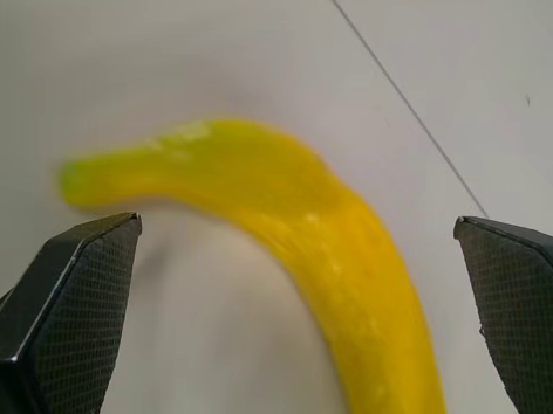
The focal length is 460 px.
[request] depth of the banana @ column 316, row 235
Tell me briefly.
[reply] The depth of the banana @ column 316, row 235 is 5.8 inches.
[request] Let me know the depth of pixel column 412, row 388. Tell me briefly.
[reply] In camera coordinates, pixel column 412, row 388 has a depth of 5.8 inches.
[request] Depth estimate for pixel column 155, row 142, please. Tell me briefly.
[reply] Pixel column 155, row 142 lies at roughly 5.2 inches from the camera.
